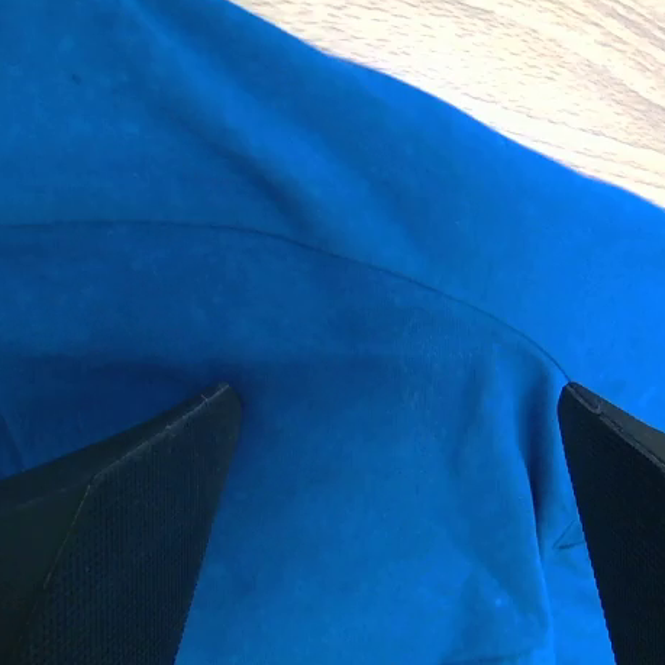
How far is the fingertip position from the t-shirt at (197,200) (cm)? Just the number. 6.9
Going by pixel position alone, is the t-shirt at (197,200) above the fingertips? yes
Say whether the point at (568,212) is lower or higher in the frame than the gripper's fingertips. higher
